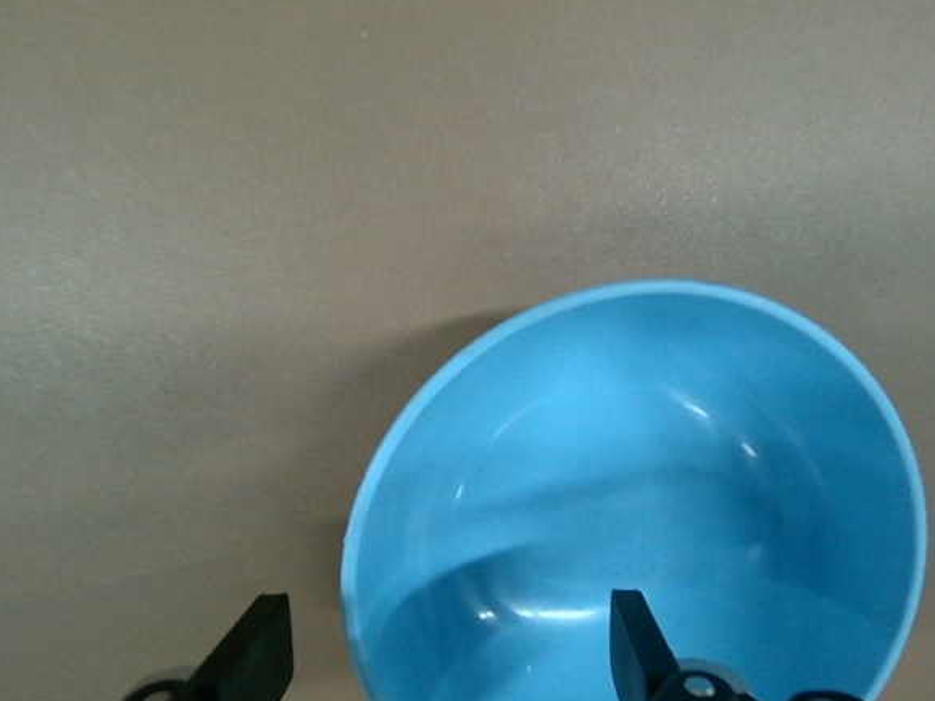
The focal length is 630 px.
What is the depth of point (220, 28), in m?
0.161
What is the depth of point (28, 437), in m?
0.171
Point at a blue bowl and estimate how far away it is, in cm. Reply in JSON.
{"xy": [671, 440], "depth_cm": 17.8}
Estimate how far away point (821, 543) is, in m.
0.172
